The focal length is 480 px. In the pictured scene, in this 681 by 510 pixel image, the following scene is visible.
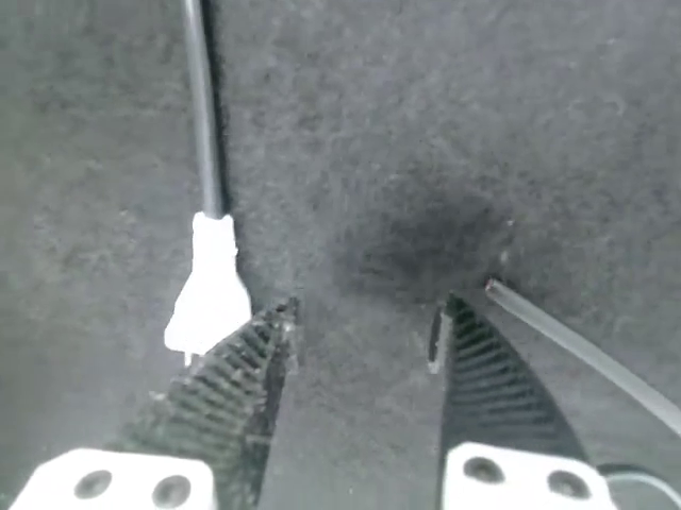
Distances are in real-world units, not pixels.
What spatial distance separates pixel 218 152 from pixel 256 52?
0.024m

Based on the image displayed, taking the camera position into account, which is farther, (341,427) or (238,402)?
(341,427)

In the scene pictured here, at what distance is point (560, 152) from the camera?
0.336ft

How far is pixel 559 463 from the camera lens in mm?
76

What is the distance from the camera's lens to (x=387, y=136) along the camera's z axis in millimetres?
103

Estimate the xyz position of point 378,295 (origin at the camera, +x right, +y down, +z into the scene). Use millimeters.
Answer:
(7, 11, 128)

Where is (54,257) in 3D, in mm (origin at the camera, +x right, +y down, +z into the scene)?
(-79, 1, 128)

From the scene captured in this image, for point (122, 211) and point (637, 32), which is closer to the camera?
point (637, 32)

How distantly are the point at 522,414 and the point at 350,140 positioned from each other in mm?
64

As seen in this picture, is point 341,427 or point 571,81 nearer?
point 571,81

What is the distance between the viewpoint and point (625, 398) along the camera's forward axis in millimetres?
145

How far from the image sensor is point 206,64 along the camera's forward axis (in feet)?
0.318

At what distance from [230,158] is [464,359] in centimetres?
6.8

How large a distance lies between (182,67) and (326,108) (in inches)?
1.18

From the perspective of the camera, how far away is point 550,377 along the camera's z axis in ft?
0.464

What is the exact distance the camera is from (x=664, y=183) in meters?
0.105

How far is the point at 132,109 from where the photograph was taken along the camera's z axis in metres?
0.103

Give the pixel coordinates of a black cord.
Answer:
(197,106)

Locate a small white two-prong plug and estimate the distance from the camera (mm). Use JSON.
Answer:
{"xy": [208, 299], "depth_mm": 129}
